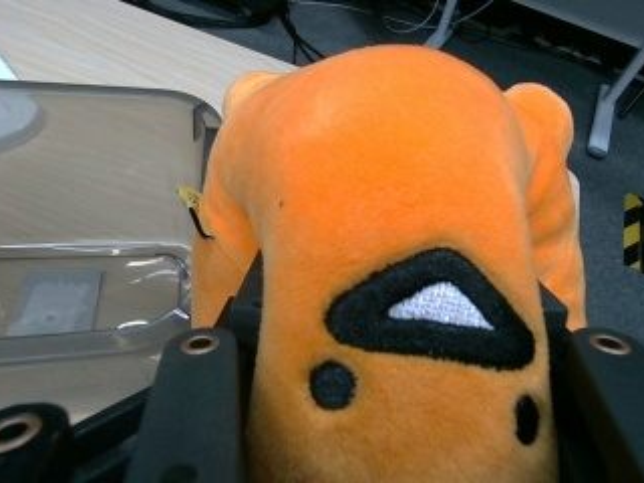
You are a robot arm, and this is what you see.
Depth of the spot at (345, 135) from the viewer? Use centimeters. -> ~7.2 cm
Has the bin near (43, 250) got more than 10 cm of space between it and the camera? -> yes
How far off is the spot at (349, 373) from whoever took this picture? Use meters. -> ~0.062 m
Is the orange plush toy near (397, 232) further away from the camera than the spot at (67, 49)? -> no
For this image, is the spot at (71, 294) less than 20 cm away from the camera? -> no
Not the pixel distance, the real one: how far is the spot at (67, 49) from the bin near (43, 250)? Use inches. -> ~10.8 in
